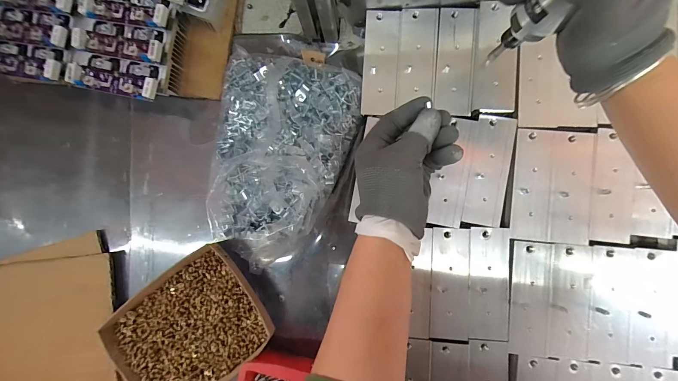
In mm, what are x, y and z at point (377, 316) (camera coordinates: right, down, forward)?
(31, 103, 259)

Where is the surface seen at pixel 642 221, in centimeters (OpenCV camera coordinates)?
(32.9, 3.4, 34.4)

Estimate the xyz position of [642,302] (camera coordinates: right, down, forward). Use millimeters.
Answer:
(328, 121, 343)

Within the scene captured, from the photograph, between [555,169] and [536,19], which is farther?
[555,169]

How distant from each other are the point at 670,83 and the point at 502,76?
0.156 m

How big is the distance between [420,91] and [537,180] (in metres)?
0.165

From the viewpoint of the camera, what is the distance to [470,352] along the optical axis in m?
0.356

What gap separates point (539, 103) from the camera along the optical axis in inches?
14.01

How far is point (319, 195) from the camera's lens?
38.8 centimetres

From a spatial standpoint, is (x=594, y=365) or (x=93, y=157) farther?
(x=93, y=157)

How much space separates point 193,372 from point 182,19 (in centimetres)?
42.7

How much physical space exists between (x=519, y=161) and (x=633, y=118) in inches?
5.08

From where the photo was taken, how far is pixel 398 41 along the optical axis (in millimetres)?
370

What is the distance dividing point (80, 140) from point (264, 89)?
27.5 centimetres

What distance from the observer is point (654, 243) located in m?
0.341

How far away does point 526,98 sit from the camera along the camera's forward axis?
358mm

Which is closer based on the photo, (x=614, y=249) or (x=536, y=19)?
(x=536, y=19)

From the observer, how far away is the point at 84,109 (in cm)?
43.3

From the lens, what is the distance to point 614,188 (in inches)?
13.74

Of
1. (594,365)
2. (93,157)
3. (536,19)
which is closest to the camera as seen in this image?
(536,19)

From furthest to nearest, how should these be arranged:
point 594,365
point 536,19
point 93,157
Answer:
point 93,157
point 594,365
point 536,19

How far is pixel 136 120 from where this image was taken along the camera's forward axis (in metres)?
0.417

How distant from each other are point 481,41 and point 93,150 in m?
0.500
